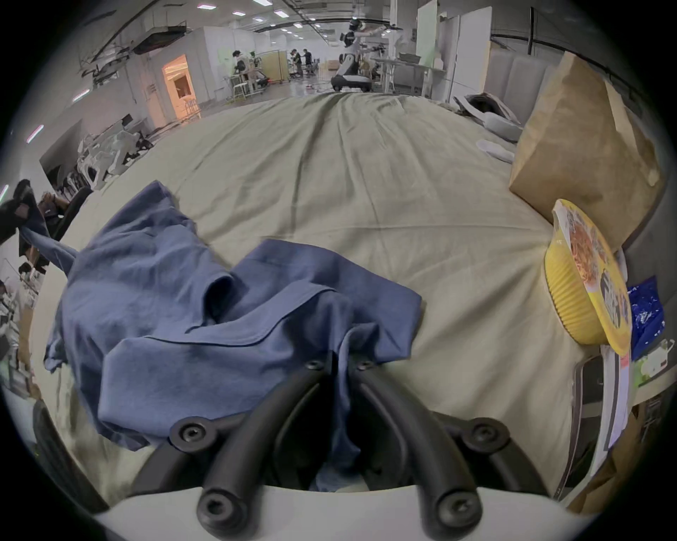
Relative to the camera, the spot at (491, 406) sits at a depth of 9 cm.
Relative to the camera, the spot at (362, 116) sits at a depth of 35 cm.
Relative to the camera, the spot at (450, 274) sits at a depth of 14 cm.
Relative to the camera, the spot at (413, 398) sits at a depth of 6 cm.
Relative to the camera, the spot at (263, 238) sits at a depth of 17 cm.
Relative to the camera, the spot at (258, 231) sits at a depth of 17 cm.
